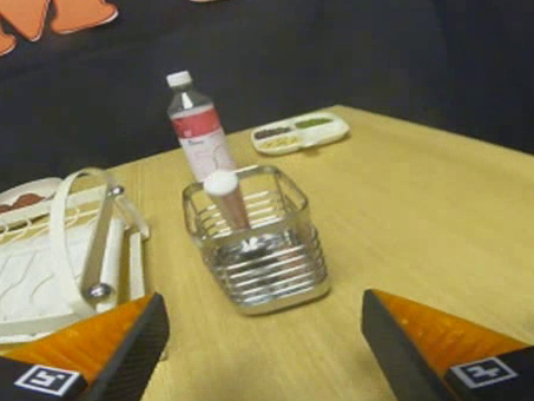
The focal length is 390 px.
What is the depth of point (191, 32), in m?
0.743
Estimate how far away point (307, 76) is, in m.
0.822
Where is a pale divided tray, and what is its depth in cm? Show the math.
Position in the image: (300, 135)
Edge pixels: (252, 145), (347, 122)
Size in pixels = sqrt((347 - 252)**2 + (145 - 122)**2) = 98 px
Physical size ~ 15.6 cm
Depth = focal length * physical size / size in pixels = 390 * 15.6 / 98 = 62.1 cm
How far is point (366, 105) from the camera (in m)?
0.872
